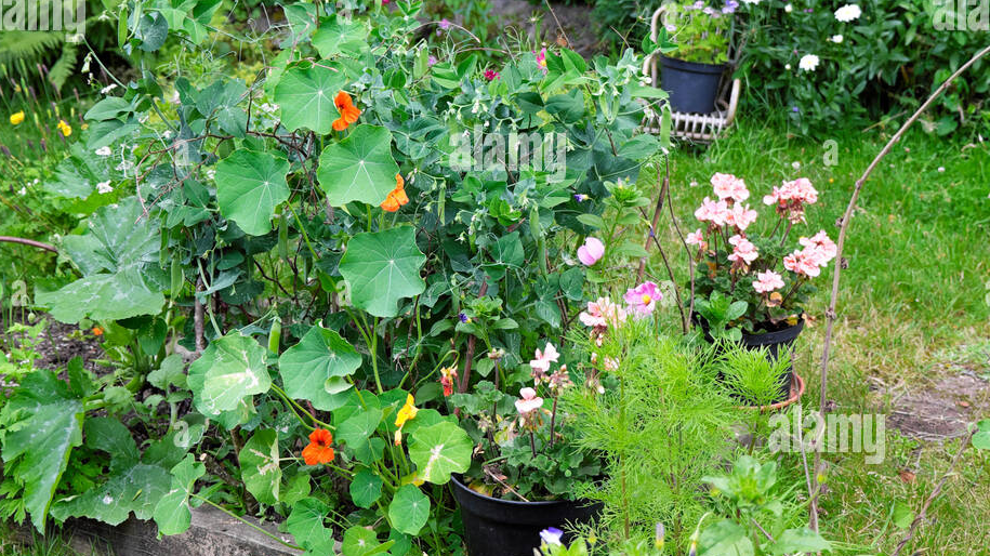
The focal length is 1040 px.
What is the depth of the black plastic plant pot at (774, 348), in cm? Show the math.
Endpoints: (783, 322), (783, 399)
True span ~ 19.4 cm
Apparent span = 399 - 322 = 77 px
Depth = focal length * true span / apparent span = 1040 * 19.4 / 77 = 262.0 cm
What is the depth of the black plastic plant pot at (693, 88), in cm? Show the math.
Endpoints: (658, 64), (726, 65)
True span ~ 27.9 cm
Apparent span = sqrt((726 - 658)**2 + (65 - 64)**2) = 68 px
Depth = focal length * true span / apparent span = 1040 * 27.9 / 68 = 426.7 cm
